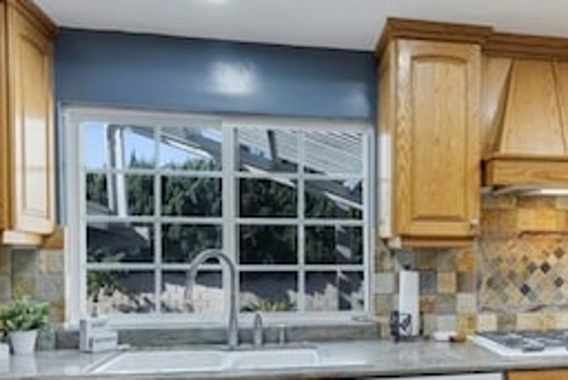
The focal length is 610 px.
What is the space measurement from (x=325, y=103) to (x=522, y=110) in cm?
90

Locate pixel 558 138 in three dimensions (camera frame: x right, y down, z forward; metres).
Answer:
(1.20, -0.23, 2.51)

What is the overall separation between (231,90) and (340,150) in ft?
1.85

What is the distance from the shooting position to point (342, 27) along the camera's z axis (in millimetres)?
2644

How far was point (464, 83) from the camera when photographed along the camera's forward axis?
2516 millimetres

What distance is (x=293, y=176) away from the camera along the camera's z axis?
9.76 feet

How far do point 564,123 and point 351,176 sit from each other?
1021 mm

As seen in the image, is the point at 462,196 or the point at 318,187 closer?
the point at 462,196

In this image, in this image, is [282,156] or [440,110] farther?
[282,156]

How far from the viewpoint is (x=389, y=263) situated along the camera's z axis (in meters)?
2.84

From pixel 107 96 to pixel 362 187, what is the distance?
119 centimetres

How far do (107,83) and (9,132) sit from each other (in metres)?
0.55

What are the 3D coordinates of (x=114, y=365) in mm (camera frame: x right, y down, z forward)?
(-611, 664, 2360)

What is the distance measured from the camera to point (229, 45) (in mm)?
2909

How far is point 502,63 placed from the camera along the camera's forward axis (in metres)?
2.63

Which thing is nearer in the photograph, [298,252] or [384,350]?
[384,350]

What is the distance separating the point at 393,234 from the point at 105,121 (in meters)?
1.38

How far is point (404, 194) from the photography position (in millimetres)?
2471

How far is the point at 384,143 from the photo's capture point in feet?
8.87

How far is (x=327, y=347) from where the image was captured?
263cm

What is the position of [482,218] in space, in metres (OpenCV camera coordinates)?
(0.97, 0.14, 2.82)
